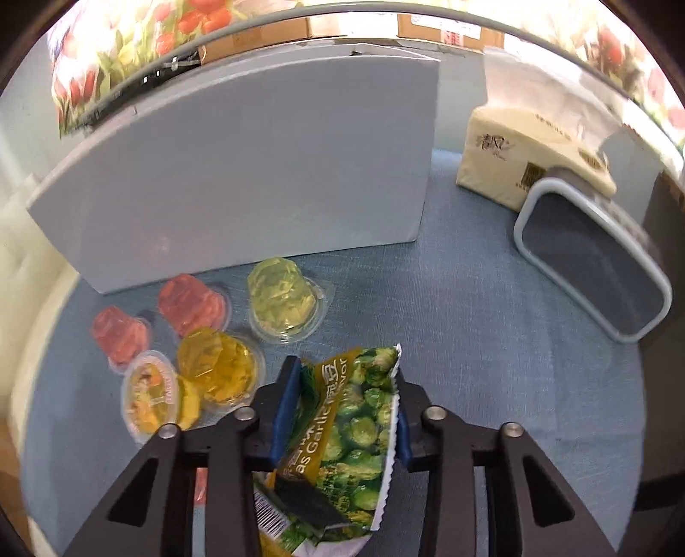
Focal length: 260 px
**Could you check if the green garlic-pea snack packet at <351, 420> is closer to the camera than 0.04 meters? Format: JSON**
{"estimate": false}

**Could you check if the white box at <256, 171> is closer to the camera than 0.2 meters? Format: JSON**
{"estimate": true}

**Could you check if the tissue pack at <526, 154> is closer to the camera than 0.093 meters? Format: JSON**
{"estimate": false}

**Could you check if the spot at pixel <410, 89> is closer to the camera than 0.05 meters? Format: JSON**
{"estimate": false}

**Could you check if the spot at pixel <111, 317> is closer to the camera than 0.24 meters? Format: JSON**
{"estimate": true}

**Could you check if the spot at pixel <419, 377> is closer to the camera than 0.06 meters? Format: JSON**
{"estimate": false}

